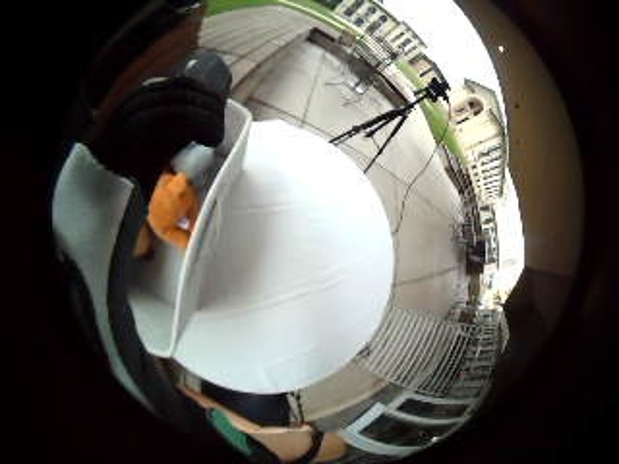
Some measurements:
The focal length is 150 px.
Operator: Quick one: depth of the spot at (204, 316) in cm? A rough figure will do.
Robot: About 21 centimetres.
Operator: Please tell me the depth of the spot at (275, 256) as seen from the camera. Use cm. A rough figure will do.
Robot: 30 centimetres.
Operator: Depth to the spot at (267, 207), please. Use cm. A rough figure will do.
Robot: The spot at (267, 207) sits about 30 centimetres away.
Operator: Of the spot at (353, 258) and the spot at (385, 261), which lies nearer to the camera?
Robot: The spot at (353, 258), it seems.
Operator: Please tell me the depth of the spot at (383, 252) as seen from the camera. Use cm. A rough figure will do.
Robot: About 46 centimetres.
